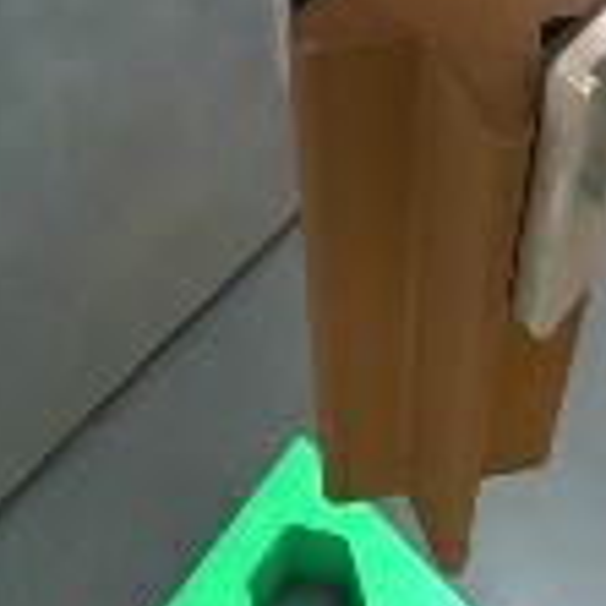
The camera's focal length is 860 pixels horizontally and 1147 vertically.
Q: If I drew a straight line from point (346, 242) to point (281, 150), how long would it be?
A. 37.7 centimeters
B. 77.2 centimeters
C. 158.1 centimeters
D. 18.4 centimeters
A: A. 37.7 centimeters
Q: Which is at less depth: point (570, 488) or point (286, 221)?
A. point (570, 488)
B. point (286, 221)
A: A. point (570, 488)
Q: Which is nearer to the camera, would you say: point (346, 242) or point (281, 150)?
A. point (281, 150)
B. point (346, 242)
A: B. point (346, 242)
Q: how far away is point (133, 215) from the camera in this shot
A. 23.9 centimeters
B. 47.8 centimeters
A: B. 47.8 centimeters
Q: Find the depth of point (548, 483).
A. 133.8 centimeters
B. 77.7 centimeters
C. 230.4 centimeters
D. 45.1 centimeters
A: D. 45.1 centimeters
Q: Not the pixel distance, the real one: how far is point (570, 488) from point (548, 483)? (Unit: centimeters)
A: 1.2 centimeters.
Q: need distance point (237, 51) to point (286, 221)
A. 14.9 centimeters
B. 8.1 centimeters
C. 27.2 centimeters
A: B. 8.1 centimeters
